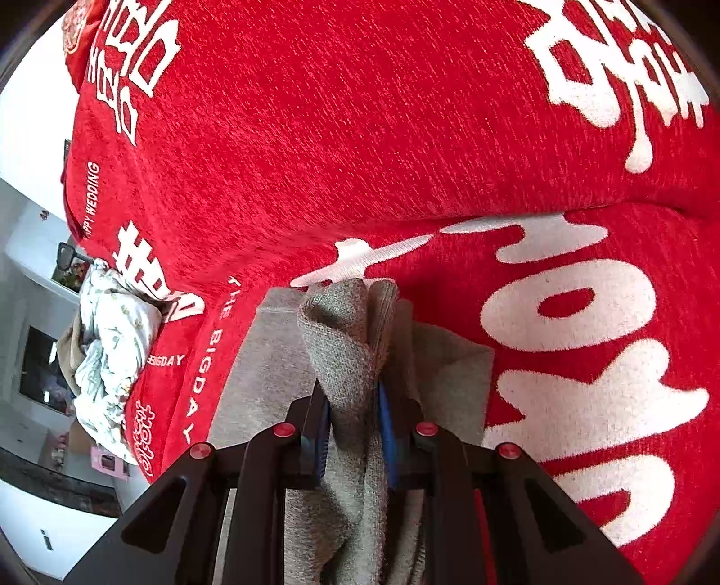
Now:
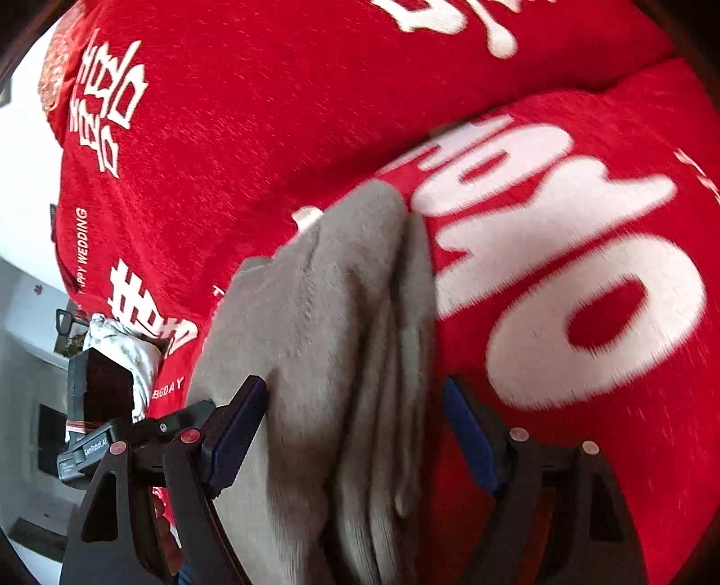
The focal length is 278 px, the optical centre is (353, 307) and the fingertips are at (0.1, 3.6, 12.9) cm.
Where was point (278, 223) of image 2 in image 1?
[319, 247]
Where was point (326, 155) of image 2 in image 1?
[399, 212]
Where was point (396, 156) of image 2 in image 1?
[469, 220]
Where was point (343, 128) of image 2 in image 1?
[430, 191]
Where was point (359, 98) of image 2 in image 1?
[464, 165]
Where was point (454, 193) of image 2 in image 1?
[530, 324]
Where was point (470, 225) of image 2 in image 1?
[536, 380]
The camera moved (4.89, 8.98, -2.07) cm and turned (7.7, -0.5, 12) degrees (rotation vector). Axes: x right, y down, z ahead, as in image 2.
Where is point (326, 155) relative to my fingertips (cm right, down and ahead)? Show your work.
Same point in image 1: (399, 212)
Lens distortion: too large to triangulate
Depth by eye ~ 23.1 cm
Right of the camera ~ -2.5 cm
Down from the camera ~ -14.2 cm
From the fingertips = (right, down, depth) - fingertips = (-2.5, -14.2, 23.1) - (0.1, 3.6, 12.9) = (-2.6, -17.8, 10.2) cm
Is that point where the fingertips would close? no
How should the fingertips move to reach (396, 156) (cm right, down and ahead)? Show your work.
Same point in image 1: (469, 220)
Lens distortion: too large to triangulate
Depth by eye ~ 25.6 cm
Right of the camera ~ 4.5 cm
Down from the camera ~ -15.7 cm
From the fingertips = (right, down, depth) - fingertips = (4.5, -15.7, 25.6) - (0.1, 3.6, 12.9) = (4.4, -19.3, 12.7) cm
Is that point where the fingertips would close? no
